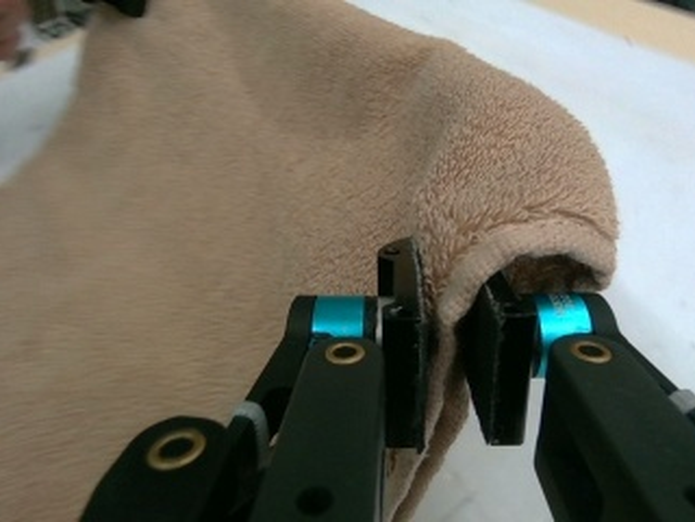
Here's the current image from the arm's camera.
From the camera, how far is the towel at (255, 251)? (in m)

0.219 m

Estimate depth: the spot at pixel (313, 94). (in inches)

8.2 in

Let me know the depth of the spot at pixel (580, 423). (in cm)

5.9 cm

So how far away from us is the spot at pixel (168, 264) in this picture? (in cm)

24.2 cm

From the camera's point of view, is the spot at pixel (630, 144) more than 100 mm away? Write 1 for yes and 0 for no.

1

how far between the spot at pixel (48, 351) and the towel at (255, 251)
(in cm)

11.0 cm

